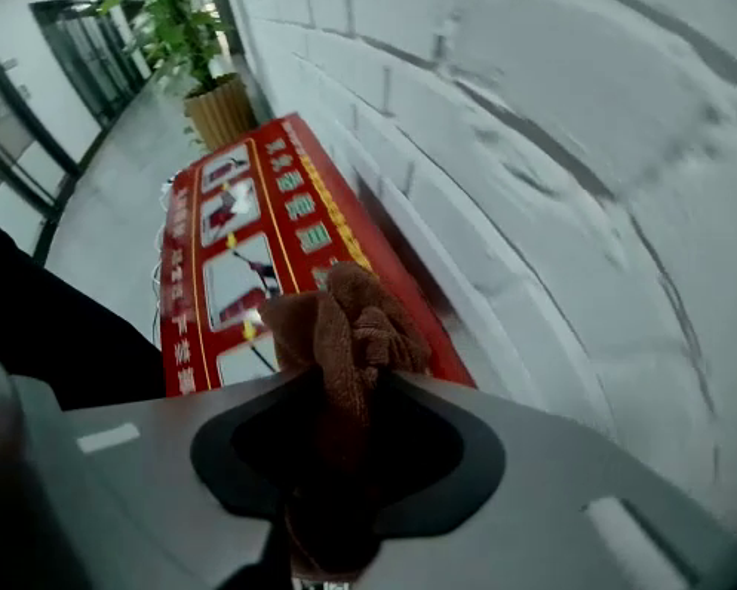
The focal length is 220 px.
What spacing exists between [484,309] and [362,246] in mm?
113

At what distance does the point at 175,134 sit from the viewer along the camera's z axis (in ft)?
3.985

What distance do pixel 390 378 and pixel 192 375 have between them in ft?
0.427

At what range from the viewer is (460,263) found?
0.177m

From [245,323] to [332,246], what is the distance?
76 millimetres

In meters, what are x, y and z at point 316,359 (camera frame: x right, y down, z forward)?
(-0.024, 0.030, 0.101)

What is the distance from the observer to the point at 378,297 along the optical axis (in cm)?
11.7

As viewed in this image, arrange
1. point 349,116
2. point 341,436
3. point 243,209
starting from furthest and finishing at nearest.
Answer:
point 349,116 → point 243,209 → point 341,436

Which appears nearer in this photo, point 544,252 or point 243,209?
point 544,252

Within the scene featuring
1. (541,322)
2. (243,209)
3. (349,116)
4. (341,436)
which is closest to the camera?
(341,436)

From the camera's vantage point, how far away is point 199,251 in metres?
0.157

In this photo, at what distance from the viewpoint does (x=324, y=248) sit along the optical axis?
145mm

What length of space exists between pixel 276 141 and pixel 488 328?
281 millimetres

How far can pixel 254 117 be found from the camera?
1.091m

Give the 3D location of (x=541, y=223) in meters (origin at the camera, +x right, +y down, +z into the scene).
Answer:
(0.085, -0.033, 0.091)

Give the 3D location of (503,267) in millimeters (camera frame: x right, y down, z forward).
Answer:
(87, -16, 132)

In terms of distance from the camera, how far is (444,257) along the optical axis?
0.197 m

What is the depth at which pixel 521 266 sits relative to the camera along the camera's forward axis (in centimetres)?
11.7

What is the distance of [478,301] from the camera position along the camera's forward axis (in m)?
0.178

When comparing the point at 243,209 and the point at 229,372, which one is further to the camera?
the point at 243,209

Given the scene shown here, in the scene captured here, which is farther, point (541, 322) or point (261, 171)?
point (261, 171)

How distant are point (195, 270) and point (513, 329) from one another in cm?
24.9

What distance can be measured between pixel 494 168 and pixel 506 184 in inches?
0.43
